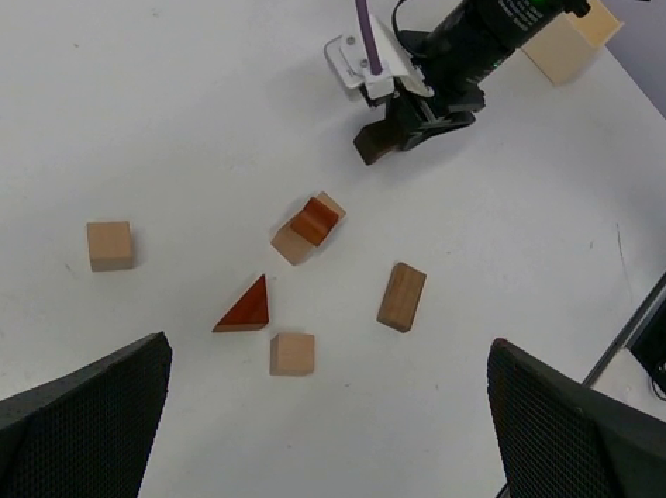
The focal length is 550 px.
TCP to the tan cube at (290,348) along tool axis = 158 mm
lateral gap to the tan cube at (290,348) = left by 41 mm
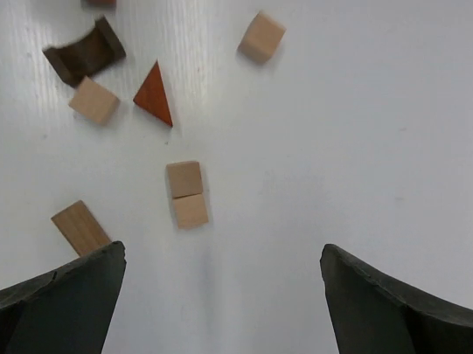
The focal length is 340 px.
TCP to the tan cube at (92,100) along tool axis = 177 mm
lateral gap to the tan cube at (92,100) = left by 119 mm
